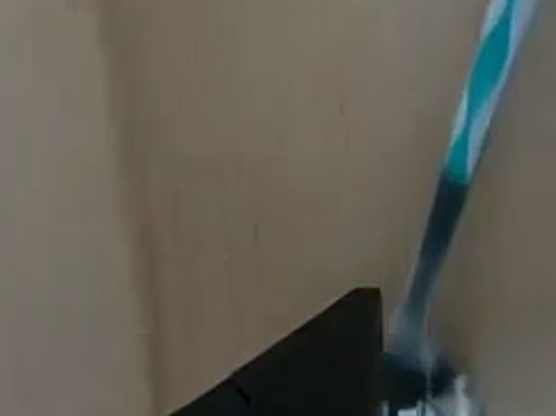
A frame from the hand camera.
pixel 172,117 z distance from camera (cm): 13
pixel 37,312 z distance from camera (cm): 14
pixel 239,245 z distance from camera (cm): 13
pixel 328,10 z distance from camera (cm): 12
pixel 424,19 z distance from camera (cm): 12
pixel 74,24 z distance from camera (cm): 13
